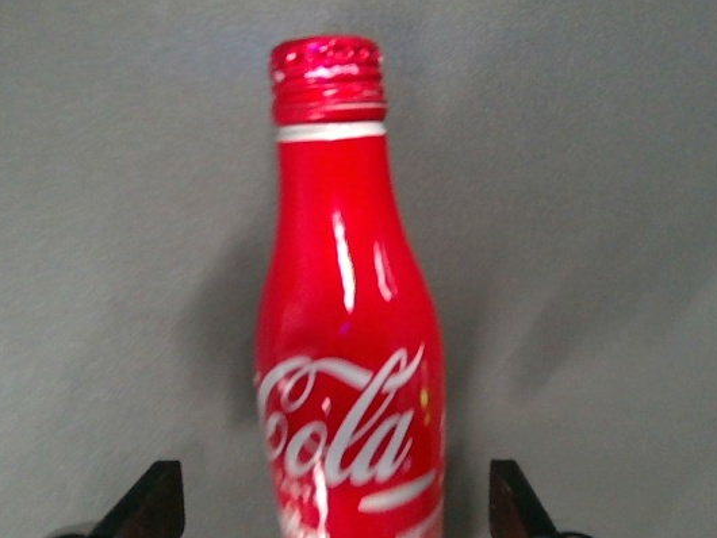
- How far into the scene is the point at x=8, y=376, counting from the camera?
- About 155 millimetres.
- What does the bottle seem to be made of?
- Shiny painted metal, likely aluminium
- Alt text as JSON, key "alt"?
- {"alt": "A red Coca-Cola bottle against a plain grey surface, with dark gripper fingertips at the bottom edge."}
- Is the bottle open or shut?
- The bottle is shut, with its cap on.
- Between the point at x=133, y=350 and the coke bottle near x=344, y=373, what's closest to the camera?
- The coke bottle near x=344, y=373.
